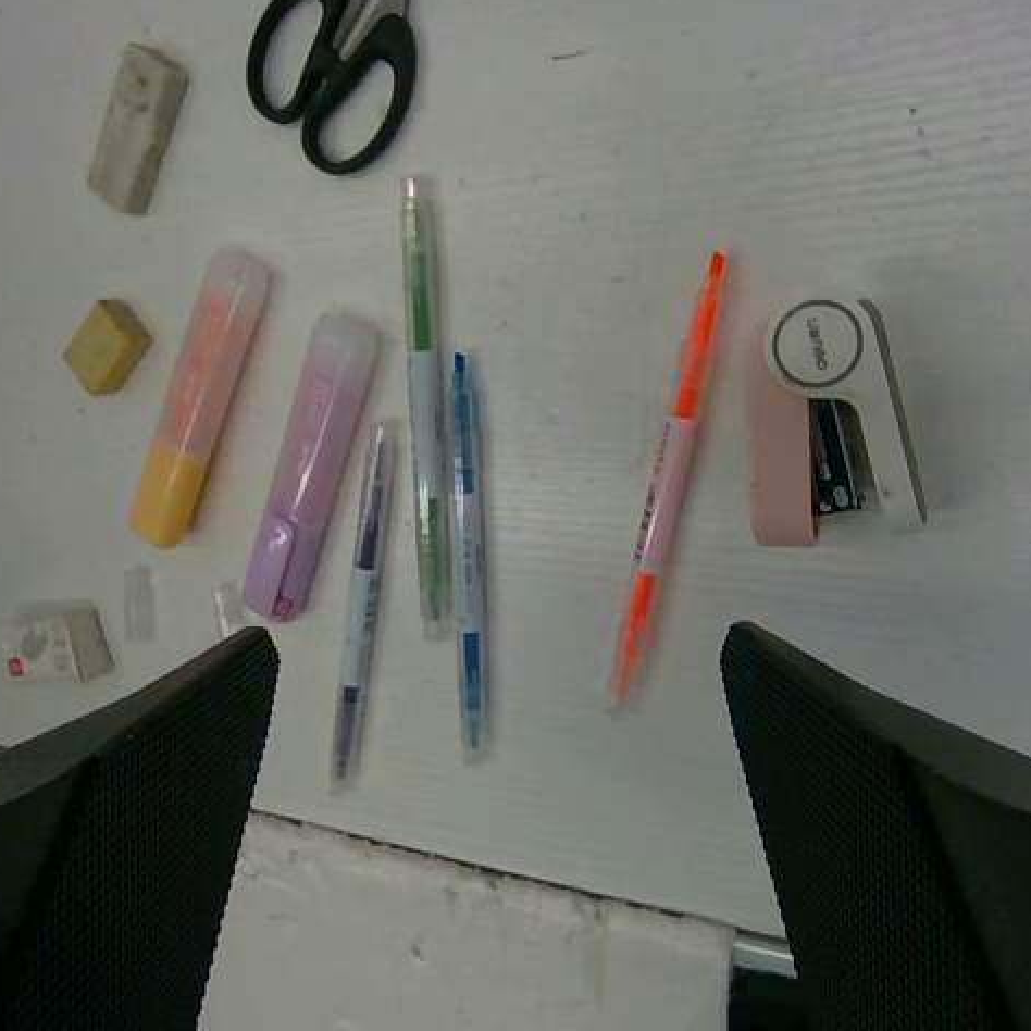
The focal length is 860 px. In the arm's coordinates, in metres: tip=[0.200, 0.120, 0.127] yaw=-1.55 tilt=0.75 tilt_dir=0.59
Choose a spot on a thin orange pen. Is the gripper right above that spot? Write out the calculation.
Thin orange pen: pixel (666, 499)
Where the gripper would land: (679, 489)
Gap right in the image ≈ -0.004 m
Gap up in the image ≈ -0.003 m
Image right, in the arm's axes = (cos(yaw), sin(yaw)) = (cos(-1.55), sin(-1.55)) = (0.021, -1.000)
Image up, in the arm's axes = (-sin(yaw), cos(yaw)) = (1.000, 0.021)
Move = gap right × image right + gap up × image up = -0.004 × (0.021, -1.000) + (-0.003) × (1.000, 0.021) = (-0.003, 0.004) m
Goal = tip + move = (0.200, 0.120) + (-0.003, 0.004) = (0.197, 0.124) m
Length of the move = √((-0.003)² + 0.004²) = 0.005 m
Lined up (within 0.02 m)? 0.005 < 0.02, so yes
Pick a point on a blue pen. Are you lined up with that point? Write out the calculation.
Blue pen: pixel (462, 379)
Where the gripper would land: (679, 489)
Gap right in the image ≈ -0.072 m
Gap up in the image ≈ 0.029 m
Image right, in the arm's axes = (cos(yaw), sin(yaw)) = (cos(-1.55), sin(-1.55)) = (0.021, -1.000)
Image up, in the arm's axes = (-sin(yaw), cos(yaw)) = (1.000, 0.021)
Move = gap right × image right + gap up × image up = -0.072 × (0.021, -1.000) + 0.029 × (1.000, 0.021) = (0.027, 0.073) m
Goal = tip + move = (0.200, 0.120) + (0.027, 0.073) = (0.227, 0.193) m
Length of the move = √(0.027² + 0.073²) = 0.078 m
Lined up (within 0.02 m)? 0.078 ≥ 0.02, so no
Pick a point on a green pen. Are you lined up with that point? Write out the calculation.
Green pen: pixel (418, 242)
Where the gripper would land: (679, 489)
Gap right in the image ≈ -0.087 m
Gap up in the image ≈ 0.071 m
Image right, in the arm's axes = (cos(yaw), sin(yaw)) = (cos(-1.55), sin(-1.55)) = (0.021, -1.000)
Image up, in the arm's axes = (-sin(yaw), cos(yaw)) = (1.000, 0.021)
Move = gap right × image right + gap up × image up = -0.087 × (0.021, -1.000) + 0.071 × (1.000, 0.021) = (0.069, 0.088) m
Goal = tip + move = (0.200, 0.120) + (0.069, 0.088) = (0.269, 0.208) m
Length of the move = √(0.069² + 0.088²) = 0.112 m
Lined up (within 0.02 m)? 0.112 ≥ 0.02, so no
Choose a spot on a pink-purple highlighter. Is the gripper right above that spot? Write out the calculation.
Pink-purple highlighter: pixel (342, 351)
Where the gripper would land: (679, 489)
Gap right in the image ≈ -0.113 m
Gap up in the image ≈ 0.037 m
Image right, in the arm's axes = (cos(yaw), sin(yaw)) = (cos(-1.55), sin(-1.55)) = (0.021, -1.000)
Image up, in the arm's axes = (-sin(yaw), cos(yaw)) = (1.000, 0.021)
Move = gap right × image right + gap up × image up = -0.113 × (0.021, -1.000) + 0.037 × (1.000, 0.021) = (0.035, 0.114) m
Goal = tip + move = (0.200, 0.120) + (0.035, 0.114) = (0.235, 0.234) m
Length of the move = √(0.035² + 0.114²) = 0.119 m
Lined up (within 0.02 m)? 0.119 ≥ 0.02, so no
